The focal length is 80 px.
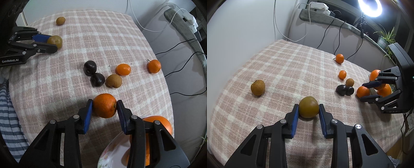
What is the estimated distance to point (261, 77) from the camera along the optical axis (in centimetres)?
14.5

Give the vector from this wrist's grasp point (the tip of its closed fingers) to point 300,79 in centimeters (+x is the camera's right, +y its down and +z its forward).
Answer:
(-1.7, -4.9, 4.2)

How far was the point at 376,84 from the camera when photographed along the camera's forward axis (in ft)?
0.503

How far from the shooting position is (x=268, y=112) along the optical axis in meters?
0.105

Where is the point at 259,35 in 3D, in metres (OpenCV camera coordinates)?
(-0.158, -0.160, 0.178)

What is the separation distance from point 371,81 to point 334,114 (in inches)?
5.60

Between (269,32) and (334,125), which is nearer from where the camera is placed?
(334,125)

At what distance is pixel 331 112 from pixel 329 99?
2.8cm

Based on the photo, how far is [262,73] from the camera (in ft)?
0.502

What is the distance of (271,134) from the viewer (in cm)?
6.1

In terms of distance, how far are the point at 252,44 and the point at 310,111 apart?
0.238 meters

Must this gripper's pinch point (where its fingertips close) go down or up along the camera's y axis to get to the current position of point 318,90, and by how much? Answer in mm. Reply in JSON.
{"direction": "up", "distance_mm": 25}

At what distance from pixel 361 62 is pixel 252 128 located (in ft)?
2.326

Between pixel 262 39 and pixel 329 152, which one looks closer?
pixel 329 152

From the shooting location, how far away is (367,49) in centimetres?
42.6

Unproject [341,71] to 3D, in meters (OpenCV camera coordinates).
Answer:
(0.094, -0.040, 0.214)

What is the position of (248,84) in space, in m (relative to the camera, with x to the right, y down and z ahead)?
(-0.119, -0.002, 0.123)

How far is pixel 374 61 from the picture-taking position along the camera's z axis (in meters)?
0.472

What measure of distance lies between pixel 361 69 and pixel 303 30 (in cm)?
41.8

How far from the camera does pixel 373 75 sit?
0.609ft

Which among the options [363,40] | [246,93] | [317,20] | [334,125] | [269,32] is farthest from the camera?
[363,40]

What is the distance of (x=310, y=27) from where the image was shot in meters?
0.400

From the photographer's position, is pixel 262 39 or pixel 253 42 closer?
pixel 253 42

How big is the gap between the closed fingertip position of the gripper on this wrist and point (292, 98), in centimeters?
3.1

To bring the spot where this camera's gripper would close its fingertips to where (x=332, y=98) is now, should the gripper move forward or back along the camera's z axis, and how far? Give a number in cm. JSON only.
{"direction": "forward", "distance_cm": 2.8}

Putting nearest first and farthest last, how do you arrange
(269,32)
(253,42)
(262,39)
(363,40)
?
(253,42)
(262,39)
(269,32)
(363,40)

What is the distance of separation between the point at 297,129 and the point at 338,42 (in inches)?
21.14
